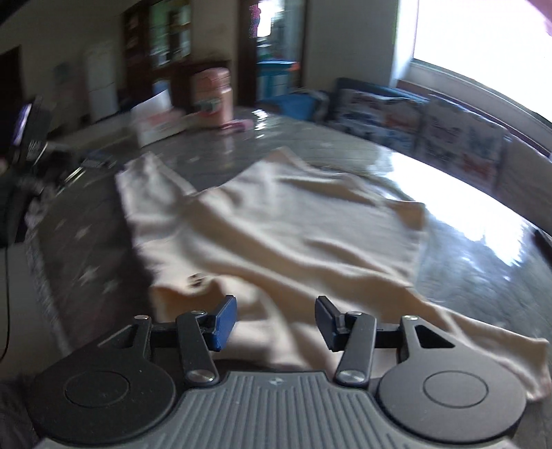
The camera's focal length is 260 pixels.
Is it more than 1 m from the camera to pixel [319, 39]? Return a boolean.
True
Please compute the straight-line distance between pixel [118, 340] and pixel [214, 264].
0.158 m.
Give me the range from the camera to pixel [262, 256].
0.237 m.
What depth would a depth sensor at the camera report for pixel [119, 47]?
2.888 m.
